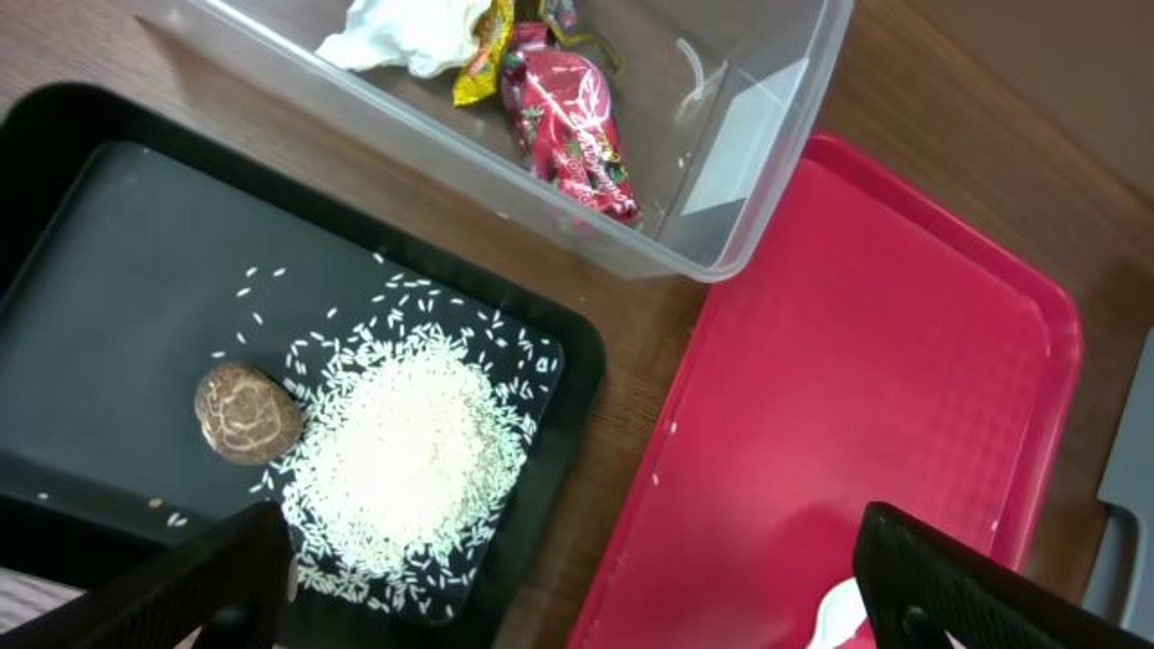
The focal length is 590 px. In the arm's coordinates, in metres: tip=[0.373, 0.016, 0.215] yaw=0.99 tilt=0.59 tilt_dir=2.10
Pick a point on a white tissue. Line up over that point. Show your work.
White tissue: at (402, 33)
Where the gripper would land: (454, 417)
Error right in the picture ~ -0.032 m
Error up in the picture ~ 0.189 m
Picture right, in the arm's axes = (cos(yaw), sin(yaw)) = (cos(0.99), sin(0.99)) = (0.549, 0.836)
Picture up, in the arm's axes = (-sin(yaw), cos(yaw)) = (-0.836, 0.549)
Move = error right * picture right + error up * picture up = -0.032 * (0.549, 0.836) + 0.189 * (-0.836, 0.549) = (-0.176, 0.077) m
Goal = tip + move = (0.373, 0.016) + (-0.176, 0.077) = (0.197, 0.093) m
Length of the move = sqrt((-0.176)**2 + 0.077**2) = 0.192 m
Lined up already (within 0.02 m)? 0.192 >= 0.02, so no
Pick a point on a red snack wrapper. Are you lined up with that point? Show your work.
Red snack wrapper: at (554, 87)
Where the gripper would land: (454, 417)
Error right in the picture ~ 0.043 m
Error up in the picture ~ 0.169 m
Picture right, in the arm's axes = (cos(yaw), sin(yaw)) = (cos(0.99), sin(0.99)) = (0.549, 0.836)
Picture up, in the arm's axes = (-sin(yaw), cos(yaw)) = (-0.836, 0.549)
Move = error right * picture right + error up * picture up = 0.043 * (0.549, 0.836) + 0.169 * (-0.836, 0.549) = (-0.118, 0.129) m
Goal = tip + move = (0.373, 0.016) + (-0.118, 0.129) = (0.255, 0.145) m
Length of the move = sqrt((-0.118)**2 + 0.129**2) = 0.175 m
Lined up (within 0.02 m)? 0.175 >= 0.02, so no
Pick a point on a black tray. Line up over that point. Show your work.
Black tray: at (74, 280)
Where the gripper would land: (454, 417)
Error right in the picture ~ -0.171 m
Error up in the picture ~ 0.064 m
Picture right, in the arm's axes = (cos(yaw), sin(yaw)) = (cos(0.99), sin(0.99)) = (0.549, 0.836)
Picture up, in the arm's axes = (-sin(yaw), cos(yaw)) = (-0.836, 0.549)
Move = error right * picture right + error up * picture up = -0.171 * (0.549, 0.836) + 0.064 * (-0.836, 0.549) = (-0.147, -0.108) m
Goal = tip + move = (0.373, 0.016) + (-0.147, -0.108) = (0.226, -0.092) m
Length of the move = sqrt((-0.147)**2 + (-0.108)**2) = 0.182 m
Lined up already (within 0.02 m)? 0.182 >= 0.02, so no
